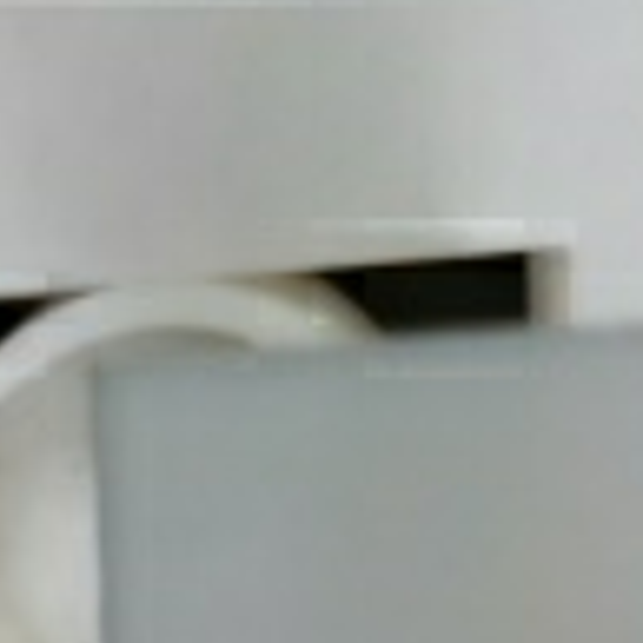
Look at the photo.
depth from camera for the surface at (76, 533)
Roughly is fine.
approx. 15 centimetres
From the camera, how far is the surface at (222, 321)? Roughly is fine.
approx. 13 centimetres
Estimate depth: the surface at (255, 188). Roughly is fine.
approx. 13 centimetres
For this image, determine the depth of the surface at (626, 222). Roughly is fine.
approx. 12 centimetres
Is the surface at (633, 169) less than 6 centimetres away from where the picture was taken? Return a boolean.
false
